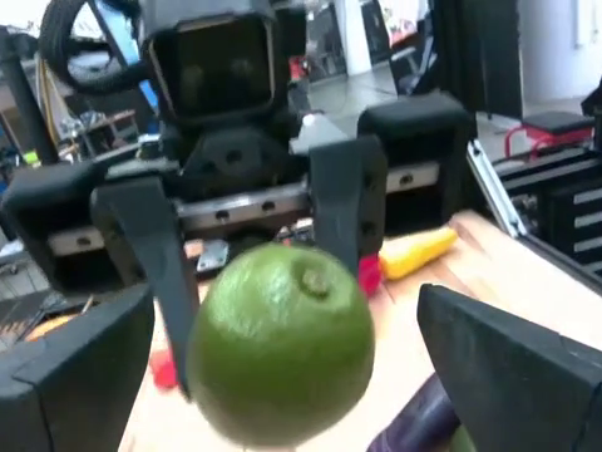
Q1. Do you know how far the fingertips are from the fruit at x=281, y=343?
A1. The fingertips are 2.5 centimetres from the fruit at x=281, y=343.

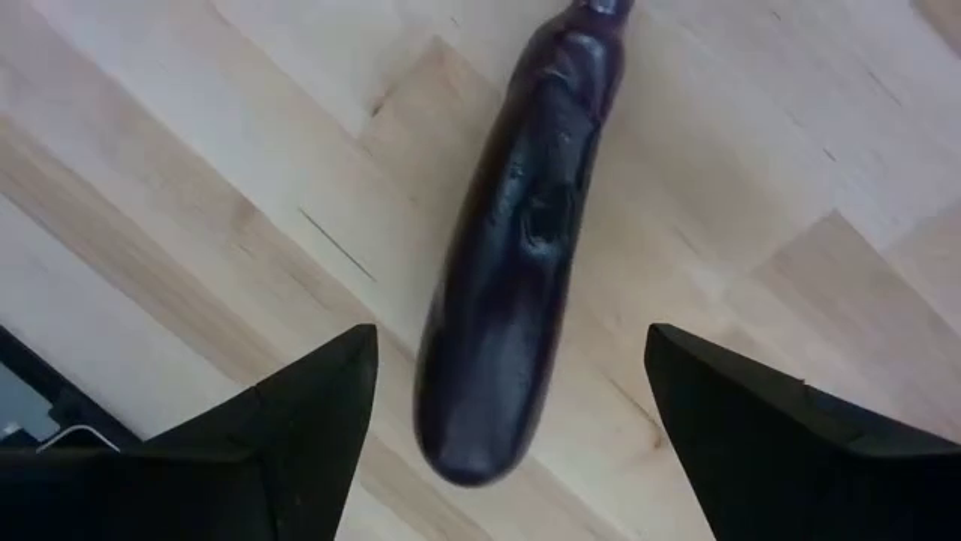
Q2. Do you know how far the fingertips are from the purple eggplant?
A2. The fingertips are 3.0 centimetres from the purple eggplant.

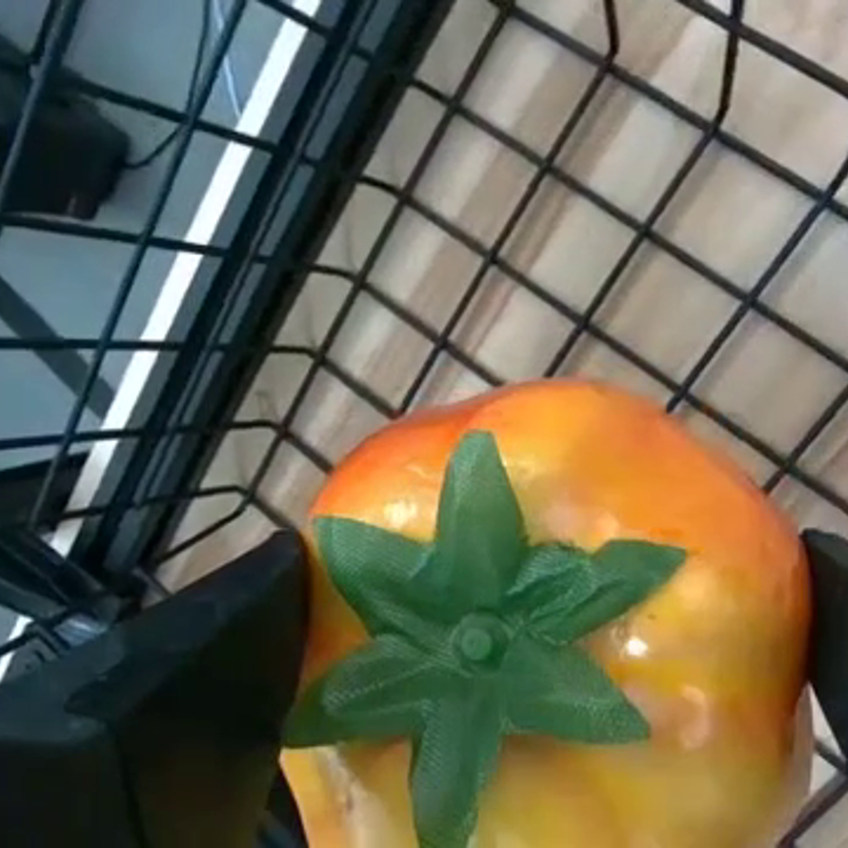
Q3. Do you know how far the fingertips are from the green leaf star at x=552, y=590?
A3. The fingertips are 2.2 centimetres from the green leaf star.

